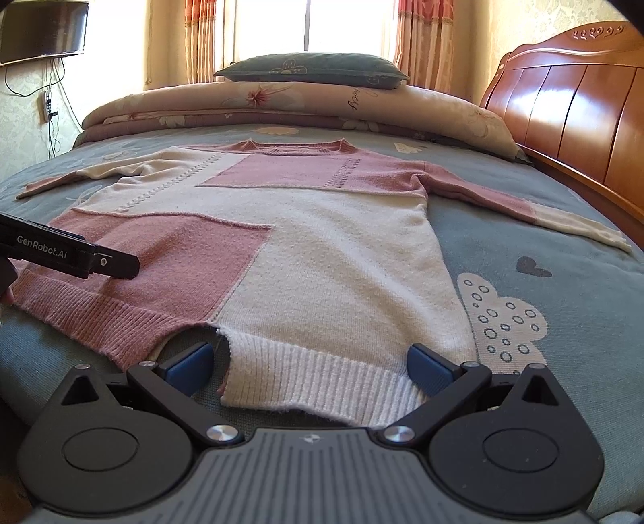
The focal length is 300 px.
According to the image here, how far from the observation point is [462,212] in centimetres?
31.9

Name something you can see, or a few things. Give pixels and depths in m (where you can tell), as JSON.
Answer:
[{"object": "wall-mounted screen", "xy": [40, 30]}, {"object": "blue patterned bedsheet", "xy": [543, 290], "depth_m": 0.198}, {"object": "rolled floral quilt", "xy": [302, 100], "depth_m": 0.869}, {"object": "cream ribbed hem", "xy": [317, 382], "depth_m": 0.129}, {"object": "dark pillow", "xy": [314, 70], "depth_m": 0.874}]

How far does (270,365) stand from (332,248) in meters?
0.112

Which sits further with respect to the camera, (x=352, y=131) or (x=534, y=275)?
(x=352, y=131)

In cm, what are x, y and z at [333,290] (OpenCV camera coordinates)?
(1.2, 0.8, 18.6)

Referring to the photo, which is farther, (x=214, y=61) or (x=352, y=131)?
(x=214, y=61)

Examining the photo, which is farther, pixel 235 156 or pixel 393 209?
pixel 235 156

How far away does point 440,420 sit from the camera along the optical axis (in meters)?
0.061

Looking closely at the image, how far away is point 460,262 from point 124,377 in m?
0.242

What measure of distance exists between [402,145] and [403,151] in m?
0.092

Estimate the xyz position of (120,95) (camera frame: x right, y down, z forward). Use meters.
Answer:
(-1.542, -1.456, 1.698)

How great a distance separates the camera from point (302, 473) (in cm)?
4.6

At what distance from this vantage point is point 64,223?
270mm

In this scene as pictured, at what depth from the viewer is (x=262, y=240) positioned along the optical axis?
0.779 feet

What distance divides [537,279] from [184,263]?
0.964ft

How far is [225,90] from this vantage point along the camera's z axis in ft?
2.973

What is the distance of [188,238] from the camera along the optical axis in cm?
23.3

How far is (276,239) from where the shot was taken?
23.9cm
